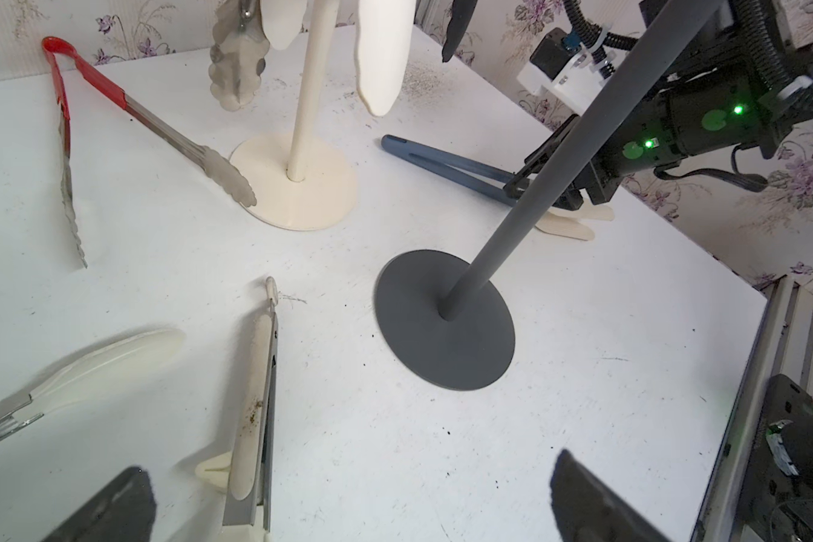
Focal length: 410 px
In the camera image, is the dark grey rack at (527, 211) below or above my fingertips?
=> above
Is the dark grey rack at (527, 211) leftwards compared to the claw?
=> no
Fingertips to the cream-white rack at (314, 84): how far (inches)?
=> 12.4 in
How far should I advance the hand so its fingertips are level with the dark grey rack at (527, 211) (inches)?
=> 7.5 in
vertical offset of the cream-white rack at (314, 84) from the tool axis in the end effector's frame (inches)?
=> up: 2.0 in
